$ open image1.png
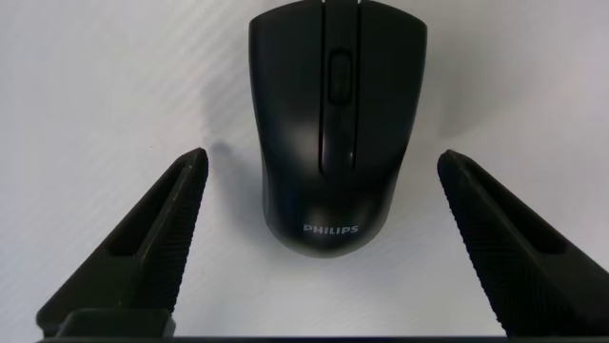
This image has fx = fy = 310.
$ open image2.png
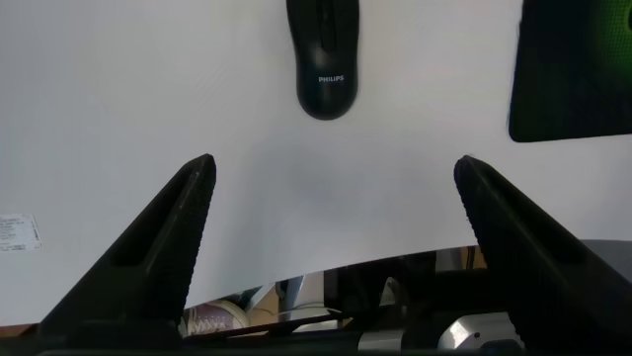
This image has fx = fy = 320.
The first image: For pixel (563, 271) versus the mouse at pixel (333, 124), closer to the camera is pixel (563, 271).
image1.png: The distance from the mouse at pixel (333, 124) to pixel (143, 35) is 0.082 m.
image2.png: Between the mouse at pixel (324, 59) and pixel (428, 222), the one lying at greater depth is pixel (428, 222).
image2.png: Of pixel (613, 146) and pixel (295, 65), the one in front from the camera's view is pixel (295, 65).
